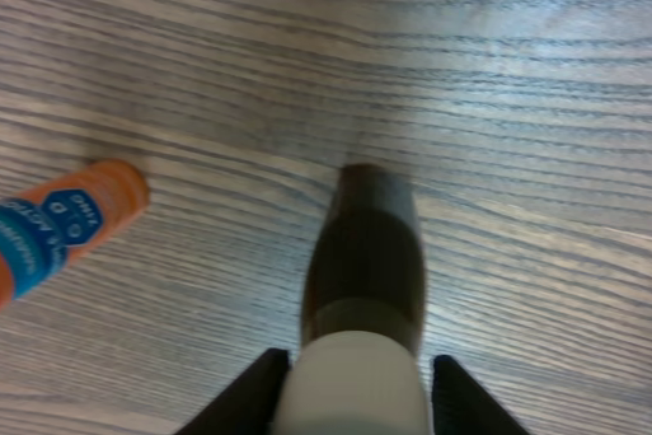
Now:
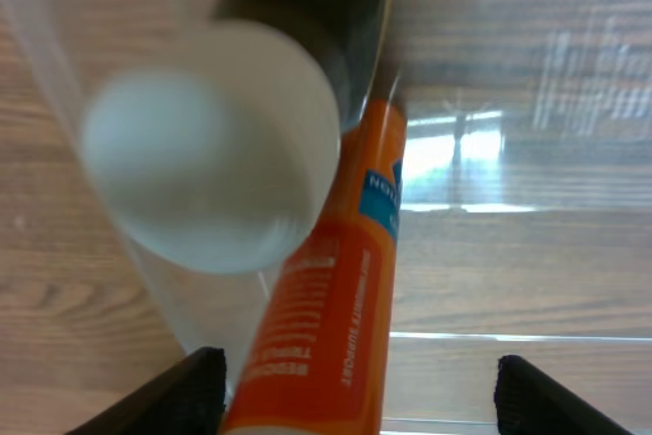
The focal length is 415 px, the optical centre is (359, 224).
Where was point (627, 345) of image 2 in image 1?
out of view
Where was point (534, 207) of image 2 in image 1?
out of view
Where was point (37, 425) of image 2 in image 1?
out of view
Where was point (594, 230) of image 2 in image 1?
out of view
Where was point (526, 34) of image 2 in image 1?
out of view
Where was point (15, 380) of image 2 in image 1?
out of view
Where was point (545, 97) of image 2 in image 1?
out of view
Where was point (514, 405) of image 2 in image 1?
on the gripper
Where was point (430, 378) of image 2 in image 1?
out of view
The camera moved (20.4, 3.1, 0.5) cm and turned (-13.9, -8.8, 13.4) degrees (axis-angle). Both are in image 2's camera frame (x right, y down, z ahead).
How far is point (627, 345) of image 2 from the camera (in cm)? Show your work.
Same point in image 1: out of view, so can't triangulate
Depth ≈ 23.3 cm
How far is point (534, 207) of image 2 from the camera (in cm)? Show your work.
Same point in image 1: out of view, so can't triangulate
Depth ≈ 18.1 cm
